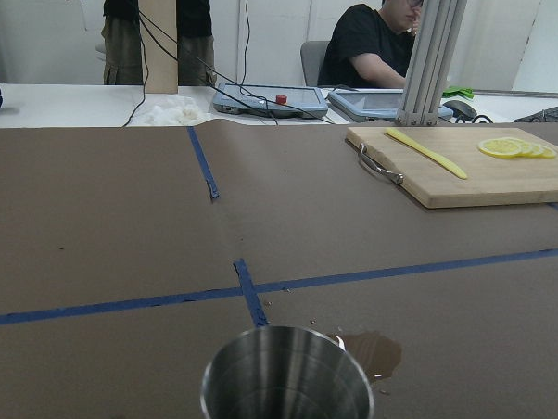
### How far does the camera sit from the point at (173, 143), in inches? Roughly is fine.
24 inches

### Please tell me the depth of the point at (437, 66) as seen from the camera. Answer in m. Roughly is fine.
0.71 metres

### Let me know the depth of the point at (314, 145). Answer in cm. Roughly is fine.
65 centimetres

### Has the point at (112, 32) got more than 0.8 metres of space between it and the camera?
yes

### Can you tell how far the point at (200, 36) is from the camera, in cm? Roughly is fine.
149 centimetres

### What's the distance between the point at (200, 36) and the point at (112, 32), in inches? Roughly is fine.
12 inches

